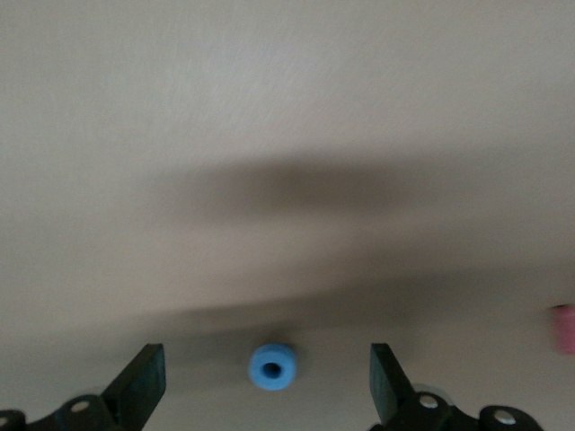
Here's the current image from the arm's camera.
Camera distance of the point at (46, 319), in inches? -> Approximately 7.3 inches.
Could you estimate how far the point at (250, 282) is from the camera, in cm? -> Maybe 18.1 centimeters.
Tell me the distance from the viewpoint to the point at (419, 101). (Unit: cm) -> Estimated at 16.0 centimeters.
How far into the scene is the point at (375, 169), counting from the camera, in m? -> 0.168 meters from the camera.
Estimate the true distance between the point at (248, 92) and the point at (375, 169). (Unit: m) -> That's roughly 0.069 meters.
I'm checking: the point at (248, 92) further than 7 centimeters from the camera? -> yep
